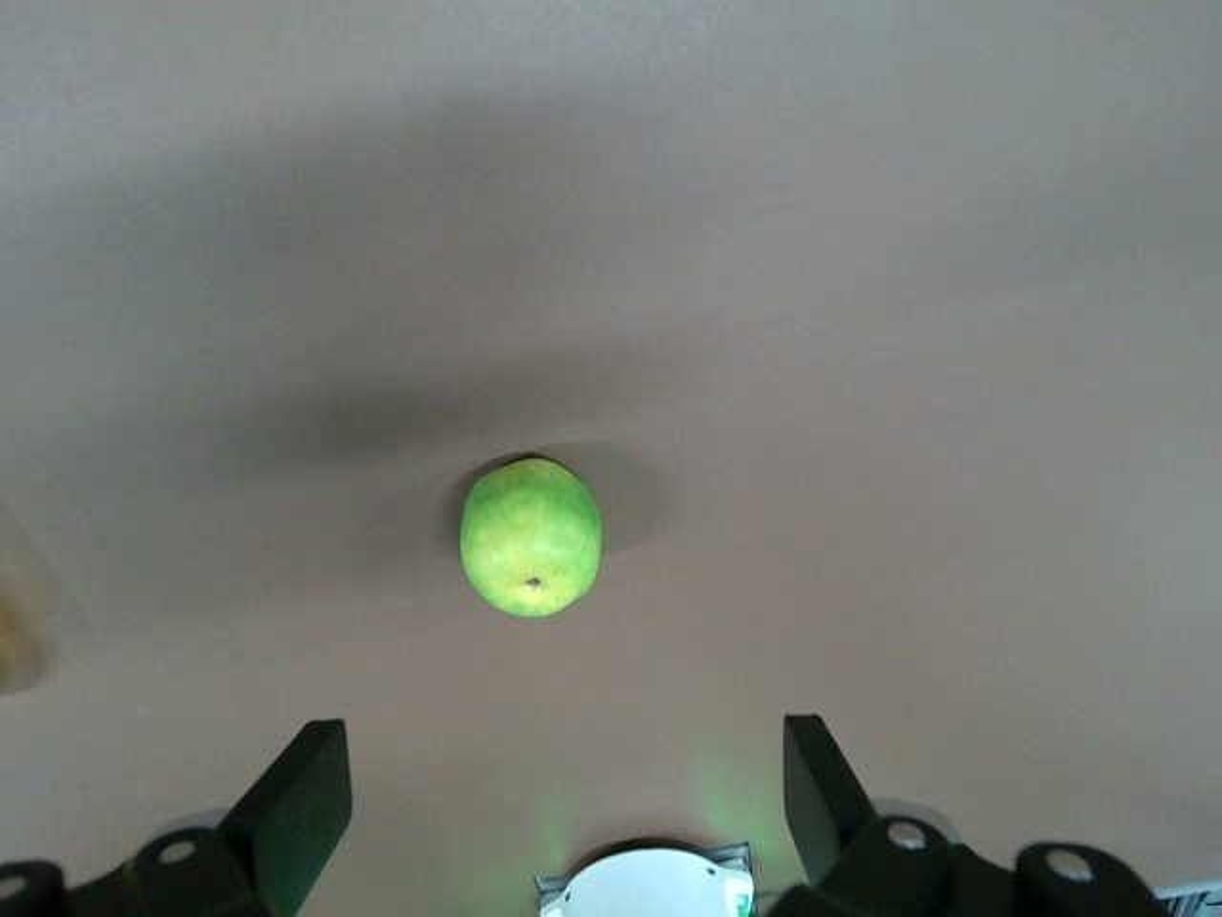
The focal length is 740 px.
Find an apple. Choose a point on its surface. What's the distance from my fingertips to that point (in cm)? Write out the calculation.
Where the fingertips would meet: pixel (566, 730), depth ≈ 16.4 cm
Apple: pixel (531, 537), depth ≈ 37.7 cm
Forward = object depth − fingertip depth = 37.7 − 16.4 = 21.3 cm
Right of the fingertips ≈ -3.2 cm
Down from the fingertips ≈ -2.1 cm
Straight-line distance = √(forward² + right² + down²) = √(21.3² + (-3.2)² + (-2.1)²) = 21.6 cm
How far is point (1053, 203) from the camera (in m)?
0.370
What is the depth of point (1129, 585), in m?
0.510
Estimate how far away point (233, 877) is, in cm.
9.8
